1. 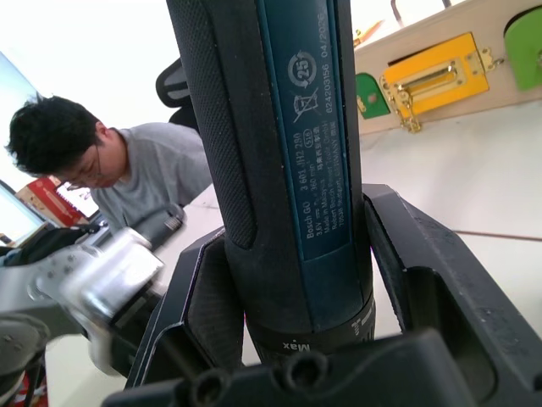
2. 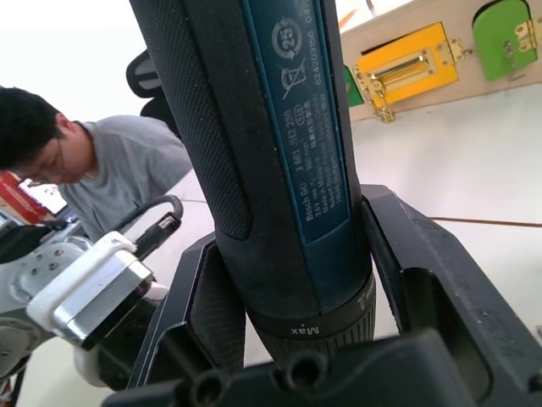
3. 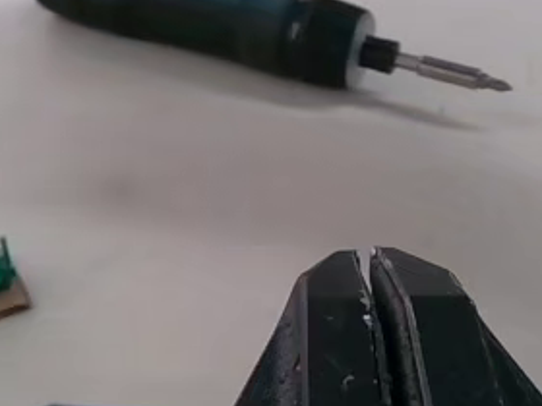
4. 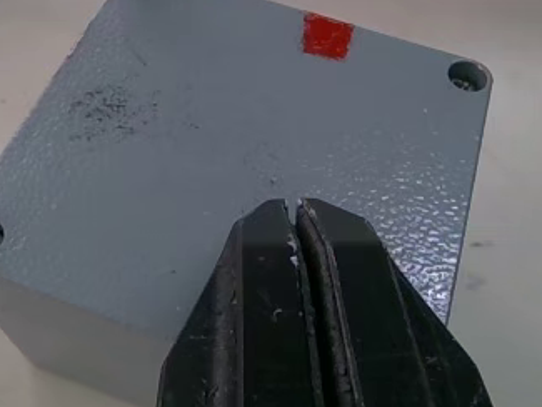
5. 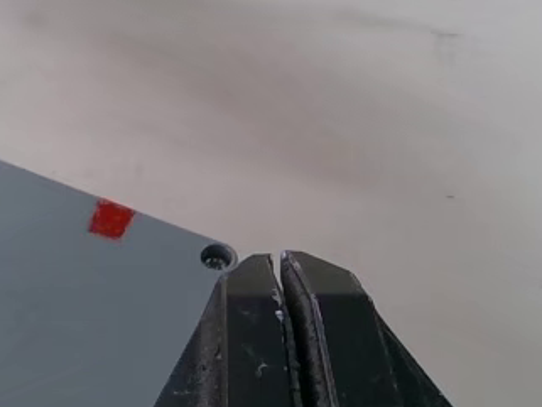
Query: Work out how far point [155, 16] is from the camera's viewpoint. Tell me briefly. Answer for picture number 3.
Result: About 0.37 meters from the camera.
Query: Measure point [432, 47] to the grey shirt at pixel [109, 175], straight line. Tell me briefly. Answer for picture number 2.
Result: It comes to 0.85 meters.
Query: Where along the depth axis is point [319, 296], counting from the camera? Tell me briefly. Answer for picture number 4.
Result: Its depth is about 0.08 meters.
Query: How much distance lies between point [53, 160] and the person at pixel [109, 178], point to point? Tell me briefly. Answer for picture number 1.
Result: Roughly 0.14 meters.
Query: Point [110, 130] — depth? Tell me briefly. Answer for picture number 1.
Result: It's roughly 0.89 meters from the lens.
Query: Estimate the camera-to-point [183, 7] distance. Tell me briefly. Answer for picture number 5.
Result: 0.32 meters or so.
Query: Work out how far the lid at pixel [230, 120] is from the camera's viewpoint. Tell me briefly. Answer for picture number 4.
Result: I'd estimate 0.12 meters.
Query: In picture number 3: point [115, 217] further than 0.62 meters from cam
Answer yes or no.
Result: no
